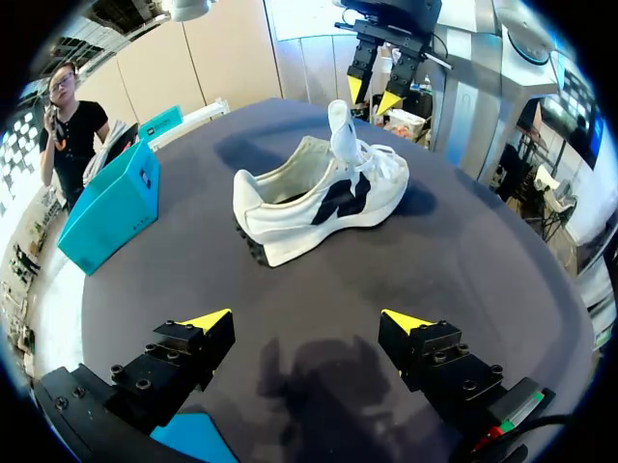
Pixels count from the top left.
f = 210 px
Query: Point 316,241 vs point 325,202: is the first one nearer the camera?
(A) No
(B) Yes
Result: A
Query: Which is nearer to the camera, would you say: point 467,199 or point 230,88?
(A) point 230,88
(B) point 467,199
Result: B
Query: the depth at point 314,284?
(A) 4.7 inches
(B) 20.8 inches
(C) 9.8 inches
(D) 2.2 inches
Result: C
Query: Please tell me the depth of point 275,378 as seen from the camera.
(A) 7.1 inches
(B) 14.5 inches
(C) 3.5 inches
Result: A
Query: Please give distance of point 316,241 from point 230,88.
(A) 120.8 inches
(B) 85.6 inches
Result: B
